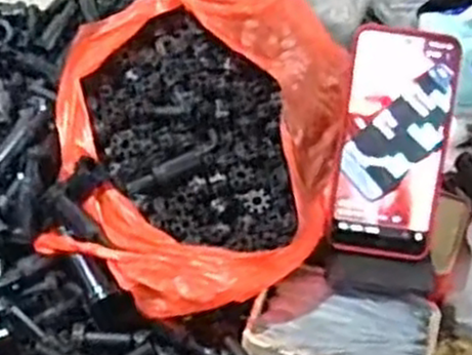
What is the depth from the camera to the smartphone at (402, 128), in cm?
56.6
